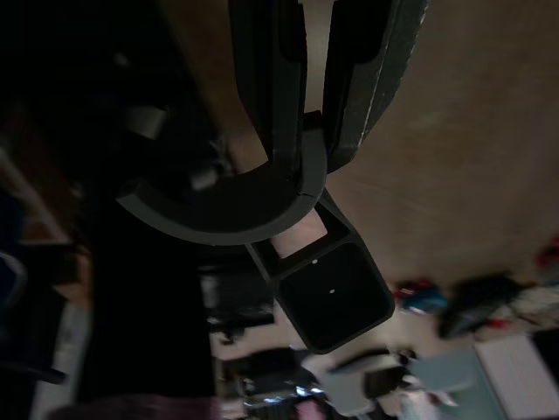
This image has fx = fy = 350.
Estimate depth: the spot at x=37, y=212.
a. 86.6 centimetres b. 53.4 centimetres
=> a
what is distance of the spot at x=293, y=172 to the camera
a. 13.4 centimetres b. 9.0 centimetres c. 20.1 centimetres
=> b
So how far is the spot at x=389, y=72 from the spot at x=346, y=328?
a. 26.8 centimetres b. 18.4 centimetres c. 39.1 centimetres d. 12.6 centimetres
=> d
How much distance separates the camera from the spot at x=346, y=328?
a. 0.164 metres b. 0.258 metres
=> a
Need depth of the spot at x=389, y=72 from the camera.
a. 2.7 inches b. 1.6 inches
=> a
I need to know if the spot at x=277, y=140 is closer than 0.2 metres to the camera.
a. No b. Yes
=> b
